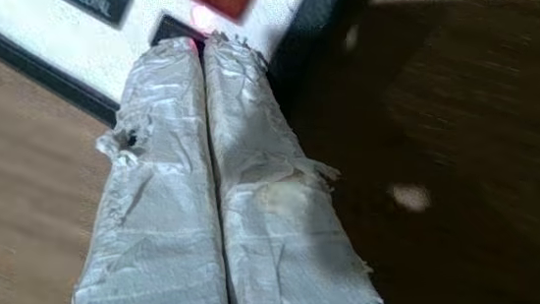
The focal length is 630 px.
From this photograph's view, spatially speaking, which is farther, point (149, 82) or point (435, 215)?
point (435, 215)

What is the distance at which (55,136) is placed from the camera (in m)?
0.16

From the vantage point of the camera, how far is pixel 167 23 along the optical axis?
119 mm

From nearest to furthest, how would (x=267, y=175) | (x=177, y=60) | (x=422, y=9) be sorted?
(x=267, y=175), (x=177, y=60), (x=422, y=9)

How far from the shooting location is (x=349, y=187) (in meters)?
0.15

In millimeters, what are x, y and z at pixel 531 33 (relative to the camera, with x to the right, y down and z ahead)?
(52, -24, 139)

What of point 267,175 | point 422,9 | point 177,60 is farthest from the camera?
point 422,9

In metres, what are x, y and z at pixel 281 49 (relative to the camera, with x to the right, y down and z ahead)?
(0.002, -0.019, 0.118)

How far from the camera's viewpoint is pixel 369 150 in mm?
149

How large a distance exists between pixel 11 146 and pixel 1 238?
0.089ft

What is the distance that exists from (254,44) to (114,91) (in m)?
0.03

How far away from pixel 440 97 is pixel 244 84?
0.06 meters

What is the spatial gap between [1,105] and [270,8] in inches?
3.26

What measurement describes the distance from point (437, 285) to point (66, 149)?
0.10 m

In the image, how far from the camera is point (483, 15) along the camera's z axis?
139 mm

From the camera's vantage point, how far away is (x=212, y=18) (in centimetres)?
11.8

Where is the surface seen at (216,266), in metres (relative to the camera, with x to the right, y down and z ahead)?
(-0.007, 0.014, 0.078)

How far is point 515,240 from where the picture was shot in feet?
0.50

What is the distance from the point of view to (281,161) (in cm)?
9.1

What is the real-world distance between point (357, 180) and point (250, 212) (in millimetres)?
71

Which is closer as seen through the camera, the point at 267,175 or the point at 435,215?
the point at 267,175

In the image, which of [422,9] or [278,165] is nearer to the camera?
[278,165]

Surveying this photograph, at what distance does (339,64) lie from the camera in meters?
0.14
